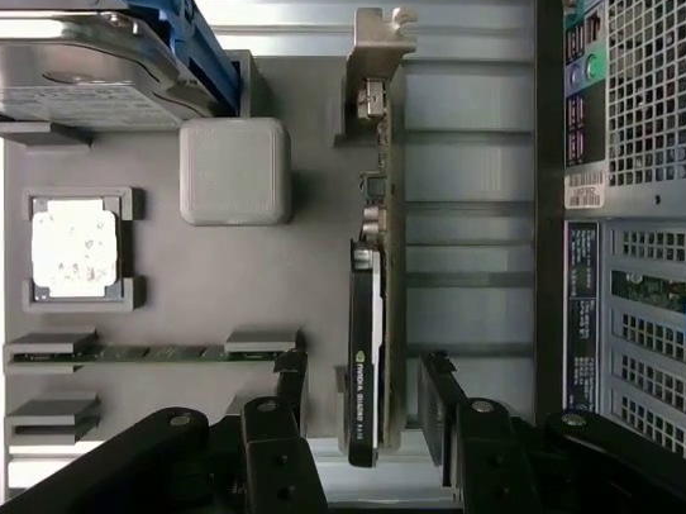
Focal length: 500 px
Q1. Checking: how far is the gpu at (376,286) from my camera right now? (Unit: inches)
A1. 7.7

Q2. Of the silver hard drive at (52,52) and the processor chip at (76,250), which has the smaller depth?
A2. silver hard drive

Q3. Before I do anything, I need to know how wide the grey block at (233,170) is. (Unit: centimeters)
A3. 3.0

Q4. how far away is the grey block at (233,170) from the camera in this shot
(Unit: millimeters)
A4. 131

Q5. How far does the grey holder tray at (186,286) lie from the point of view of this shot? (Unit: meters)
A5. 0.272

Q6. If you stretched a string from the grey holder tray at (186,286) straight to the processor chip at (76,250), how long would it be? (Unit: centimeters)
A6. 5.8

